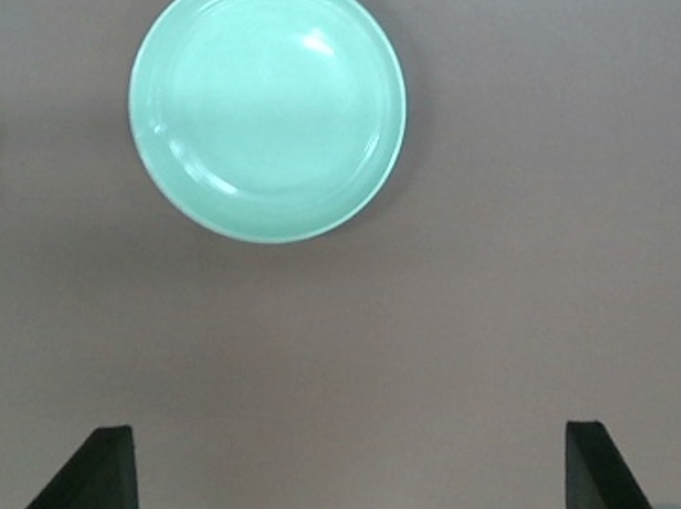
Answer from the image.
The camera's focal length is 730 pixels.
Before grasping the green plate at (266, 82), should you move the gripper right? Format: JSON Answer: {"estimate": false}
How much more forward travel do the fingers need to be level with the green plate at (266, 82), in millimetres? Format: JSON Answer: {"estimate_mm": 393}
